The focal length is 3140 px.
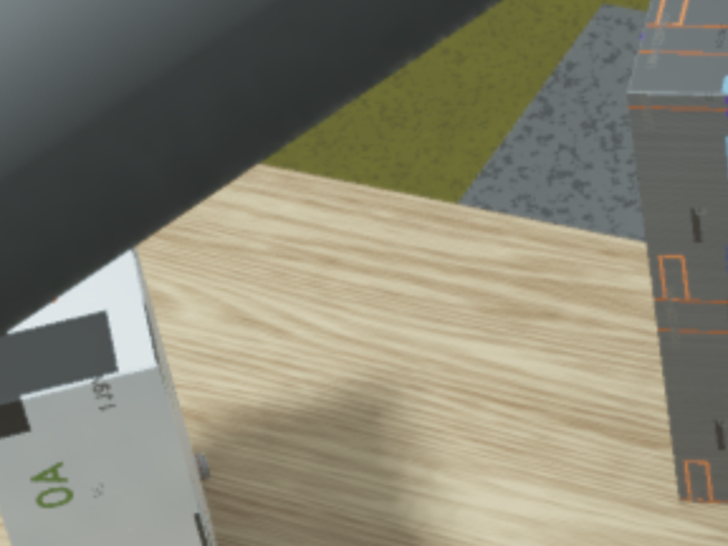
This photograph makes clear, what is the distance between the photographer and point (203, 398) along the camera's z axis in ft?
4.169

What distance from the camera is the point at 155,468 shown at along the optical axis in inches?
42.34

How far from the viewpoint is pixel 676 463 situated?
1.171 m

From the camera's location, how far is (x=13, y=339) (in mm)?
1066

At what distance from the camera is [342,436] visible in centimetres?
124.2

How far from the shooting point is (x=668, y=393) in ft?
3.762

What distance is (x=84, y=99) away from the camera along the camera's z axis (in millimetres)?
638
